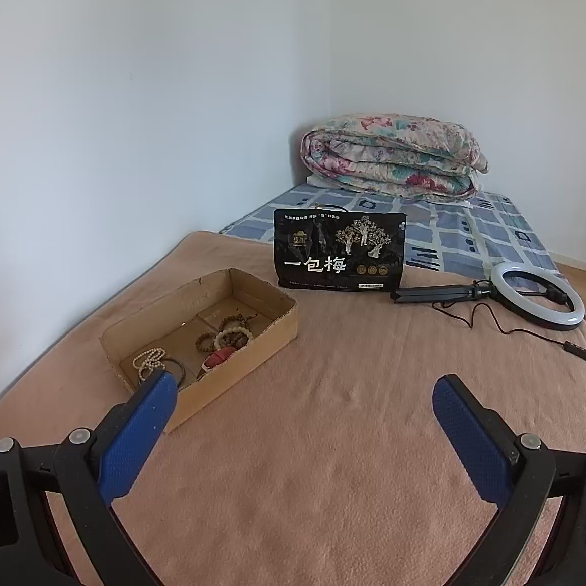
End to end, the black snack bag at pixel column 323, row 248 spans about 0.234 m.
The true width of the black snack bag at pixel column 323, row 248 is 0.144 m.
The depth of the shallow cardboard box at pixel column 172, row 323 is 0.465 m.
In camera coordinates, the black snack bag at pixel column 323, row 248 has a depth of 0.550 m.
